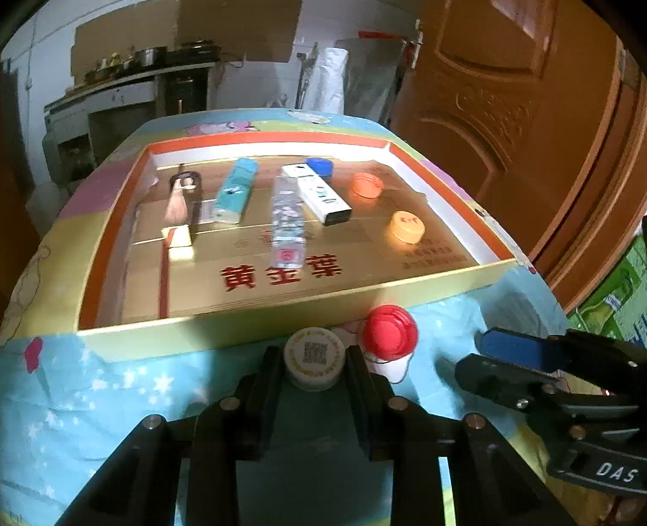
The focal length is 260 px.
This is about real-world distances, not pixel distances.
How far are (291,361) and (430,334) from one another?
0.297 feet

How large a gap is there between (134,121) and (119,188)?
1660mm

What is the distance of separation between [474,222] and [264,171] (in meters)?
0.210

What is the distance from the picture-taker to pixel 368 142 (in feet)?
1.021

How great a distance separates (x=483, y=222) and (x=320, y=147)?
7.89 inches

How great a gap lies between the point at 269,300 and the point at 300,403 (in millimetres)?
61

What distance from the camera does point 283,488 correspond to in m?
0.078

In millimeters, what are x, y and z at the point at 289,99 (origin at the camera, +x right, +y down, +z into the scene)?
(-249, -1277, 1733)

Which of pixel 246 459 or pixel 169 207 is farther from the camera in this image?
pixel 169 207

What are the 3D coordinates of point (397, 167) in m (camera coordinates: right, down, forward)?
(0.094, -0.123, 0.309)

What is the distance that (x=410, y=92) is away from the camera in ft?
2.806

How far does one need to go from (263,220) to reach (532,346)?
19.8 cm

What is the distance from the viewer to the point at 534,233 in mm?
443

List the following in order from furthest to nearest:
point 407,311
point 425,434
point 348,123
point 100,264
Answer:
point 348,123, point 407,311, point 100,264, point 425,434

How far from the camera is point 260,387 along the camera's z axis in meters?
0.085

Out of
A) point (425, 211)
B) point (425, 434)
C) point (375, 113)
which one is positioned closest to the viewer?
point (425, 434)

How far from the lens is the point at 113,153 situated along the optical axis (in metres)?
0.274

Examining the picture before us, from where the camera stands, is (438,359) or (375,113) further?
(375,113)

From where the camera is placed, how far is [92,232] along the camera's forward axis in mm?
155

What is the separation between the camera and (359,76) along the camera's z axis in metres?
1.427

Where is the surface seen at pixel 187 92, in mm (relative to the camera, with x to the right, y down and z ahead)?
(-804, -1058, 1182)

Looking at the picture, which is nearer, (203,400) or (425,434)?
(425,434)

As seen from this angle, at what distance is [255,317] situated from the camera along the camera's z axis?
107 millimetres
